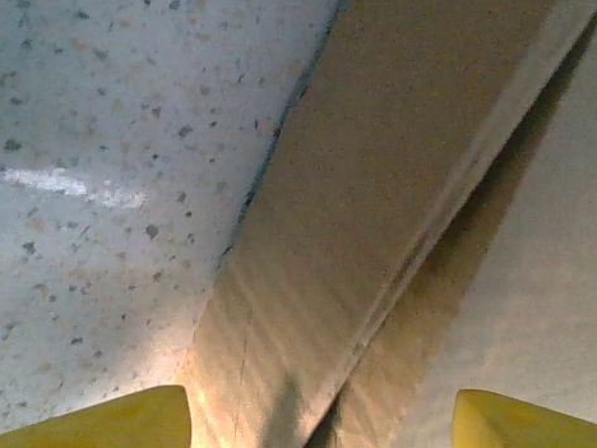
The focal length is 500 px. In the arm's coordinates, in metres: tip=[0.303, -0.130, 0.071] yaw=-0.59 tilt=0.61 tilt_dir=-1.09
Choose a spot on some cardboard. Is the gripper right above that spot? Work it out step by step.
Cardboard: at (459, 22)
Spot straight below the gripper: (198, 224)
Error right in the picture ≈ 0.044 m
Error up in the picture ≈ 0.056 m
Picture right, in the arm's axes = (cos(yaw), sin(yaw)) = (cos(-0.59), sin(-0.59)) = (0.831, -0.556)
Picture up, in the arm's axes = (-sin(yaw), cos(yaw)) = (0.556, 0.831)
Move = error right × picture right + error up × picture up = 0.044 × (0.831, -0.556) + 0.056 × (0.556, 0.831) = (0.068, 0.022) m
New position = tip + move = (0.303, -0.130) + (0.068, 0.022) = (0.371, -0.108) m
Distance to move = √(0.068² + 0.022²) = 0.071 m
Lined up (within 0.02 m)? 0.071 ≥ 0.02, so no
